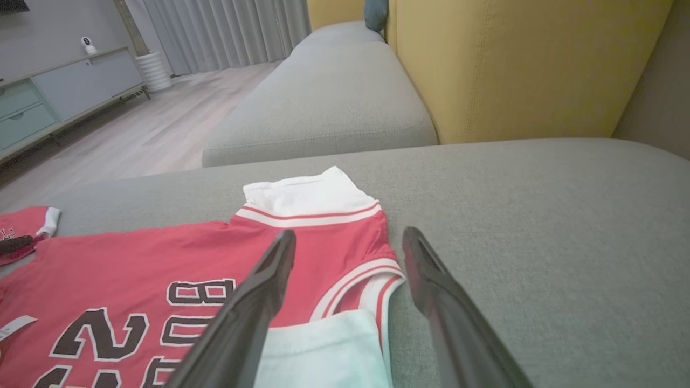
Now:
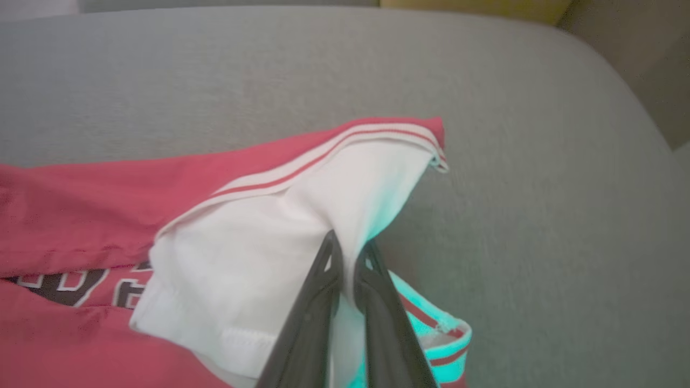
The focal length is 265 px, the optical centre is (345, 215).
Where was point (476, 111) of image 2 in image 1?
[591, 215]
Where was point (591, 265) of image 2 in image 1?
out of view
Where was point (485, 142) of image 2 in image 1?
[617, 244]
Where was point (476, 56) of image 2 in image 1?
[563, 165]
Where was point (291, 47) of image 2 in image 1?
[393, 177]
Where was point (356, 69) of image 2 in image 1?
[456, 189]
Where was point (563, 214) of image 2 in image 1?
out of view
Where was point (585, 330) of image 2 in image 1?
out of view
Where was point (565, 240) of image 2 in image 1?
out of view
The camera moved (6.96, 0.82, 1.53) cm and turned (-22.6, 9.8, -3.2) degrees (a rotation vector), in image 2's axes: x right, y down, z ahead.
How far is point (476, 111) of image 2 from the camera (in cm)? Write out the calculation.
In image 1: (591, 215)
Lens distortion: too large to triangulate
Estimated depth ≈ 25.3 cm
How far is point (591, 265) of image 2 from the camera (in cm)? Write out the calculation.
In image 1: out of view, so can't triangulate
Estimated depth ≈ 18.8 cm
